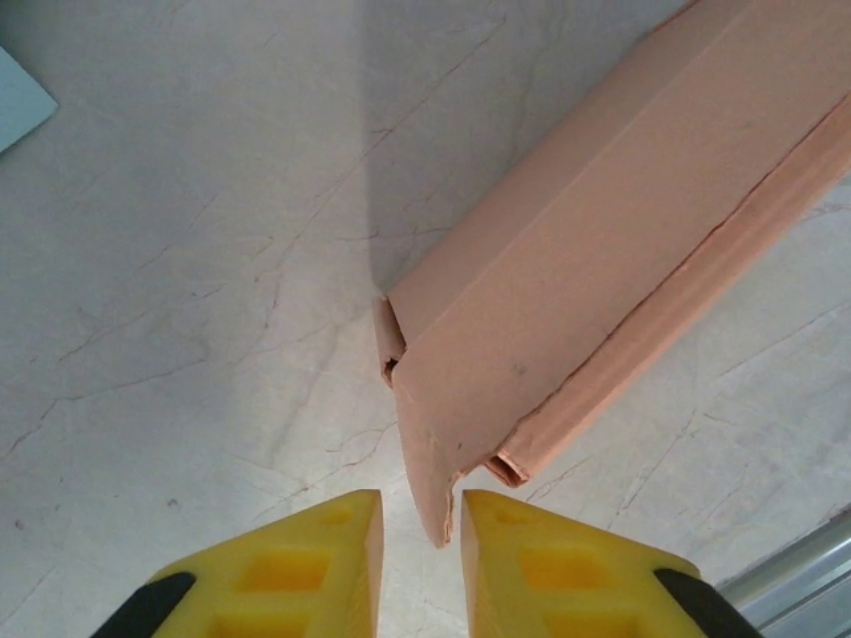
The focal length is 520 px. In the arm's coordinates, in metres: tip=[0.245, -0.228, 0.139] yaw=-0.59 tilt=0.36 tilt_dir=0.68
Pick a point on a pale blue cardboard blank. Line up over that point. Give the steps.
Pale blue cardboard blank: at (24, 103)
Where the gripper would land: (388, 374)
Gap right in the picture ≈ -0.128 m
Gap up in the picture ≈ 0.103 m
Picture right, in the arm's axes = (cos(yaw), sin(yaw)) = (cos(-0.59), sin(-0.59)) = (0.831, -0.556)
Picture up, in the arm's axes = (-sin(yaw), cos(yaw)) = (0.556, 0.831)
Move = gap right × picture right + gap up × picture up = -0.128 × (0.831, -0.556) + 0.103 × (0.556, 0.831) = (-0.049, 0.157) m
Goal = tip + move = (0.245, -0.228) + (-0.049, 0.157) = (0.196, -0.071) m
Length of the move = √((-0.049)² + 0.157²) = 0.164 m
Already lined up (within 0.02 m)? 0.164 ≥ 0.02, so no
